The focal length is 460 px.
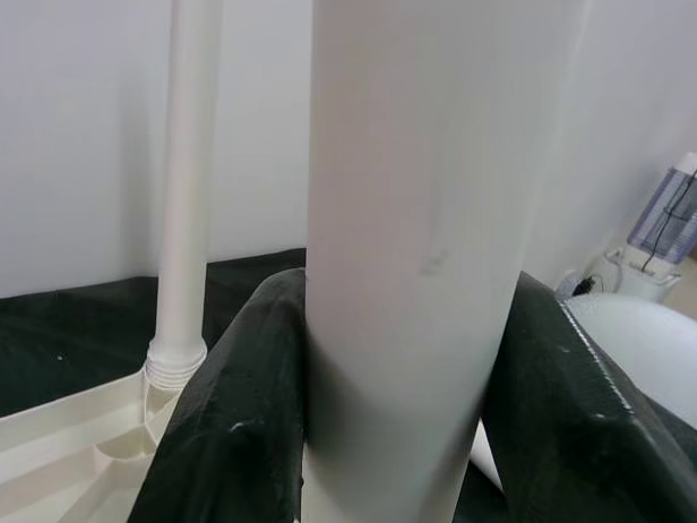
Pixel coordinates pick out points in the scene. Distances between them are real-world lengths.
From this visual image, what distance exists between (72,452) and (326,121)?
410 mm

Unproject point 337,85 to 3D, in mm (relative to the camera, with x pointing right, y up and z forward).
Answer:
(-1, 23, 59)

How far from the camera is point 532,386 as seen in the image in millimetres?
62

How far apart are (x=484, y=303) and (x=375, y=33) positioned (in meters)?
0.04

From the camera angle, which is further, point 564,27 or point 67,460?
point 67,460

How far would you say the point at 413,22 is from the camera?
5.4 cm

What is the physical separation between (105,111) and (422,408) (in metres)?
0.47

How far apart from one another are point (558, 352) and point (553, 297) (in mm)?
12

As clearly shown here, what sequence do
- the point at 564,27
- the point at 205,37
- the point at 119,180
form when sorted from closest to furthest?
the point at 564,27, the point at 205,37, the point at 119,180

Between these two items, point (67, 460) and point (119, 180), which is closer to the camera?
point (67, 460)

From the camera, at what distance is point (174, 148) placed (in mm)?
299

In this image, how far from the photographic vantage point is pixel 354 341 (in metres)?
0.07

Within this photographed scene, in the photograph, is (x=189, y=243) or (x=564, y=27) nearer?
(x=564, y=27)

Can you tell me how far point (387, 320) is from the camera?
0.207 ft

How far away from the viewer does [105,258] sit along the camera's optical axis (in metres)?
0.52

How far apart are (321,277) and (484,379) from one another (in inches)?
1.17

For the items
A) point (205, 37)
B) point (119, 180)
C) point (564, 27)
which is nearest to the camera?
point (564, 27)

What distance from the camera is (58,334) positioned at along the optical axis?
465mm

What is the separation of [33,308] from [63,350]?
0.237ft

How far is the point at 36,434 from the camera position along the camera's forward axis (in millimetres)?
365

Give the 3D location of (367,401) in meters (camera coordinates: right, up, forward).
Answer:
(0.003, -0.021, 0.069)

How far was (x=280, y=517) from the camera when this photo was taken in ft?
0.20

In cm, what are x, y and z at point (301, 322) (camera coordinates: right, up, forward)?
(-0.7, -1.0, 7.3)
